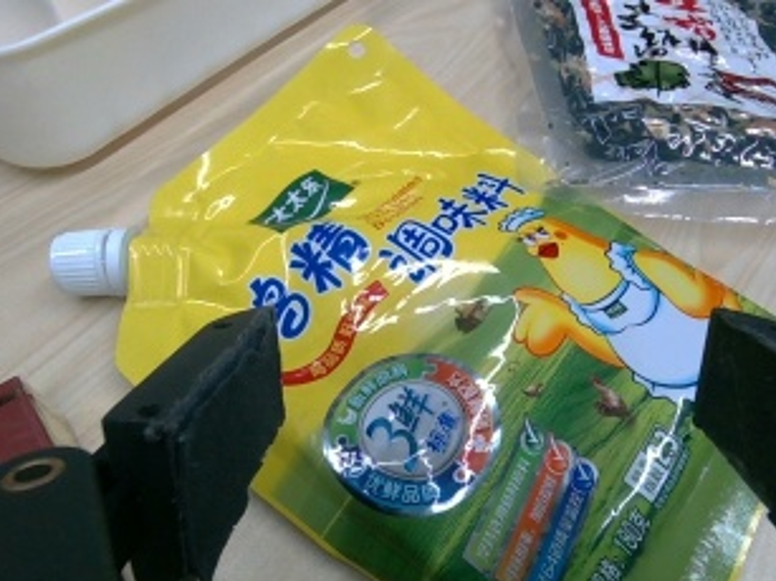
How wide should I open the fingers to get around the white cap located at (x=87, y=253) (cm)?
about 2.1cm

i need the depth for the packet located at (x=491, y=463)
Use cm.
about 12.9cm

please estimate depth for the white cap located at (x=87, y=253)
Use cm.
about 15.9cm

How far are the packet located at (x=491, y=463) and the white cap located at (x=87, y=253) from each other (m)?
about 0.130m

